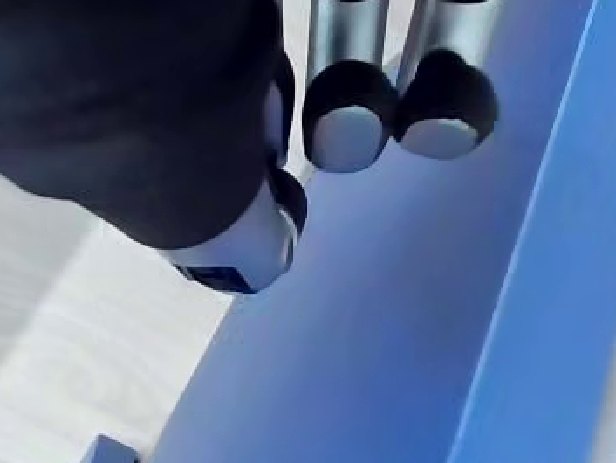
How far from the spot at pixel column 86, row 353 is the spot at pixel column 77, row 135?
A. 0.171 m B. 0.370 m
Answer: B. 0.370 m
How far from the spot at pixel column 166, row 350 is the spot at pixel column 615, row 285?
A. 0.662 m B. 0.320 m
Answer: B. 0.320 m
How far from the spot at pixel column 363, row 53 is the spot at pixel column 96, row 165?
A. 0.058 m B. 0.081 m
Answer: B. 0.081 m
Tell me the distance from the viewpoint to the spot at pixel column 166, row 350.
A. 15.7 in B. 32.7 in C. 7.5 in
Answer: A. 15.7 in
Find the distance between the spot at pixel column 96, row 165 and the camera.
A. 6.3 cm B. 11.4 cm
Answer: A. 6.3 cm
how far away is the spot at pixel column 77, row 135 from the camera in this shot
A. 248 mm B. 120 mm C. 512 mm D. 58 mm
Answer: D. 58 mm
